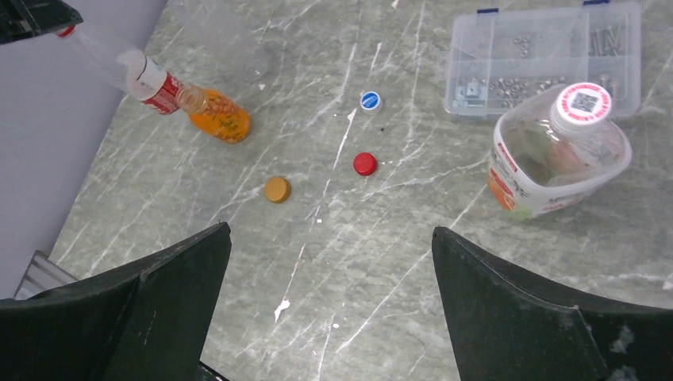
A tool is carried from the whitish round cap near (582, 105) straight over to the red cap near (365, 160). Does it head left or right in the picture?
left

To set a cup down as far from the whitish round cap near (582, 105) as possible, which side of the image should it go on, left or right?
left

After exchanging the positions of the whitish round cap near (582, 105) and the red cap near (365, 160), would the camera see the red cap near (365, 160) as the nearer of the two?
yes

If the arm drove the camera straight at either of the whitish round cap near (582, 105) or the red cap near (365, 160) at the same speed, which would leave less time to stop before impact?
the whitish round cap

